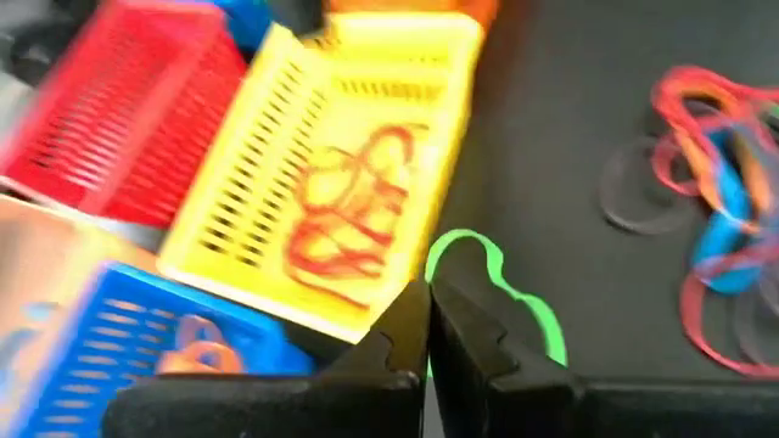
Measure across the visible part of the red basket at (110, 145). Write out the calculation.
Actual size ≈ 11.8 cm
Opposite edges: (57, 68), (208, 144)
Apparent size = √((208 − 57)² + (144 − 68)²) = 169 px
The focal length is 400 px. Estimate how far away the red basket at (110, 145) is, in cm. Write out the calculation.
Depth = focal length × actual size ÷ apparent size = 400 × 11.8 ÷ 169 = 27.9 cm
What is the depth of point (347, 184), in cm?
23.2
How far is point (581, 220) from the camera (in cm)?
18.9
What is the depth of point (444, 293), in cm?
9.2
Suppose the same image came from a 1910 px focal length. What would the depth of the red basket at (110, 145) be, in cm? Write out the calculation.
Depth = focal length × actual size ÷ apparent size = 1910 × 11.8 ÷ 169 = 133.4 cm
